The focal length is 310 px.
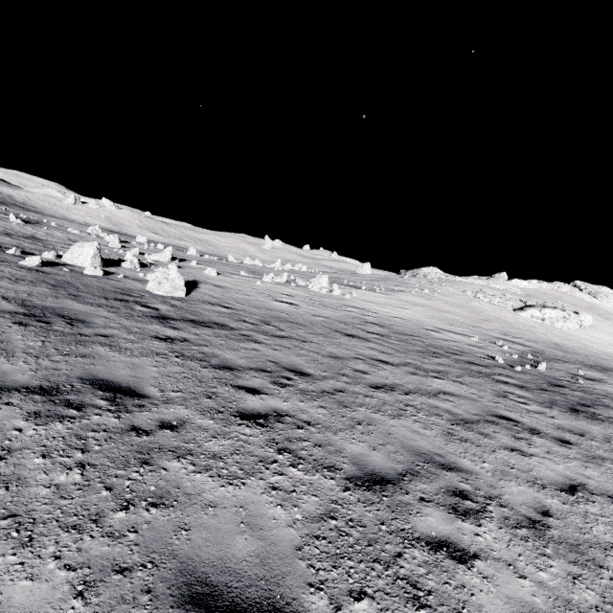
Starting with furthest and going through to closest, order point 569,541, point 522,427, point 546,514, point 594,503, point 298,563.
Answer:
point 522,427 → point 594,503 → point 546,514 → point 569,541 → point 298,563

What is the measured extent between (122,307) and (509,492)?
36.1 feet

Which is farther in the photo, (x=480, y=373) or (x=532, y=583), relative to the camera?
(x=480, y=373)

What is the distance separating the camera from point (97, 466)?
3.46 metres

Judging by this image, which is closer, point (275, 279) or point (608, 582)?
point (608, 582)

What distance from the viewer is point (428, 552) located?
3.44 metres

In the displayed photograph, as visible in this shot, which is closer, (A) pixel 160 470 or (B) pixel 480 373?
(A) pixel 160 470

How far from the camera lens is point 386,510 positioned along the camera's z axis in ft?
12.8

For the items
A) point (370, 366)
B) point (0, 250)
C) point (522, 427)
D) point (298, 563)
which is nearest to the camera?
point (298, 563)

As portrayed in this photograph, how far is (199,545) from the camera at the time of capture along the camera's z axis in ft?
9.39

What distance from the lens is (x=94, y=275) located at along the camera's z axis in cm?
1411

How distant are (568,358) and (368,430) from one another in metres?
24.1

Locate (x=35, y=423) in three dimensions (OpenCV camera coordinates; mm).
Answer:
(-3426, 1486, 3881)

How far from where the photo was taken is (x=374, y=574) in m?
3.02

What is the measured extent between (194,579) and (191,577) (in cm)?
4

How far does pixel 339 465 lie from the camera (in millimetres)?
4574

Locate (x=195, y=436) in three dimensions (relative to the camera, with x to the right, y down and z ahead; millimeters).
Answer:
(-1603, 1881, 4441)

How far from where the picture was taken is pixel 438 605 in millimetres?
2865

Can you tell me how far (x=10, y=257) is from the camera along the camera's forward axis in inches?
532

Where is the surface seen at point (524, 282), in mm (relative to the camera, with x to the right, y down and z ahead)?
(46255, -5185, 65062)

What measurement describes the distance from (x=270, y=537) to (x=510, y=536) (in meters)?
3.21

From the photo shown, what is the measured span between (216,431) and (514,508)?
4.65 meters

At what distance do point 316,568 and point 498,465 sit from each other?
15.0 ft
